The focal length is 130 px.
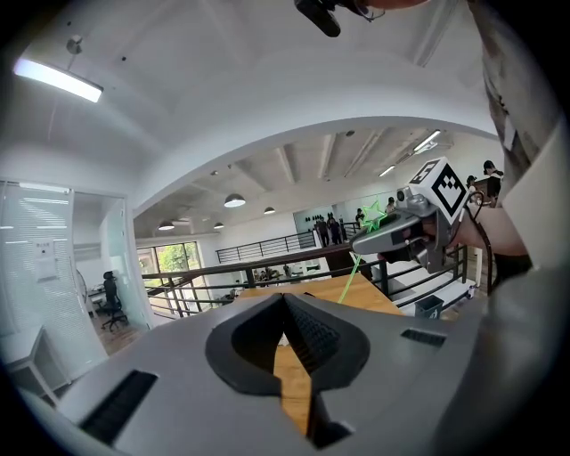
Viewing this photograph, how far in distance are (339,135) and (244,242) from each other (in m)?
6.523

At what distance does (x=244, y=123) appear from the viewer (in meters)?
1.199

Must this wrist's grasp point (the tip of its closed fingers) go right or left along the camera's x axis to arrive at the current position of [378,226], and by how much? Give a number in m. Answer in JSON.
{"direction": "right", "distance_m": 0.142}

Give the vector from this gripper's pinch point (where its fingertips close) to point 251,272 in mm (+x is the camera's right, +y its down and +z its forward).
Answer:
(-306, 386, 1170)

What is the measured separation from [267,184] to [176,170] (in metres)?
4.752

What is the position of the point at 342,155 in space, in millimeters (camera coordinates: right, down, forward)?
(2235, -2674, 4322)

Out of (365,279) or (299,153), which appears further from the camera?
(299,153)

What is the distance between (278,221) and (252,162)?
362.5 cm

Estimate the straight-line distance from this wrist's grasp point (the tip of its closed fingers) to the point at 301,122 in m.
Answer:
1.464

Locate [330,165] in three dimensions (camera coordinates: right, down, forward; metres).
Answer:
(2.032, -2.598, 5.045)

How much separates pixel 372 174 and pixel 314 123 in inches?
272.25

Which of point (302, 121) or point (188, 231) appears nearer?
point (302, 121)

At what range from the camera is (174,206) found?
4.462 m

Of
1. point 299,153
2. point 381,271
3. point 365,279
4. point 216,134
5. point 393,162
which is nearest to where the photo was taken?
point 365,279

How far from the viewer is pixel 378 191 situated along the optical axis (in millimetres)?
5975

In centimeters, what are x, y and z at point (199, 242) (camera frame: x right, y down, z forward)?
(-435.7, 78.4, 650.6)

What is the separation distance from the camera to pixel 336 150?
13.151 feet

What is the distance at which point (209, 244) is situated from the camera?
280.72 inches

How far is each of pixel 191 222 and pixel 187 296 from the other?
12.013 ft

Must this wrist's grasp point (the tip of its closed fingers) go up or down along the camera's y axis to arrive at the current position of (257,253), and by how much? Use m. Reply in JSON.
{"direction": "down", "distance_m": 1.342}

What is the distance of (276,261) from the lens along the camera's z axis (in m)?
1.227

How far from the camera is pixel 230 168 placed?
3.832 metres

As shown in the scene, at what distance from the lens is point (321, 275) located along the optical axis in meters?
1.173

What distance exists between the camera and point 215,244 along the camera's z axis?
7.537 meters

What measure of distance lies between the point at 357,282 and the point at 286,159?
14.239 feet

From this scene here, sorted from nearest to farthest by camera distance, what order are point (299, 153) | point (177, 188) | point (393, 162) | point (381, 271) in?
point (381, 271), point (177, 188), point (299, 153), point (393, 162)
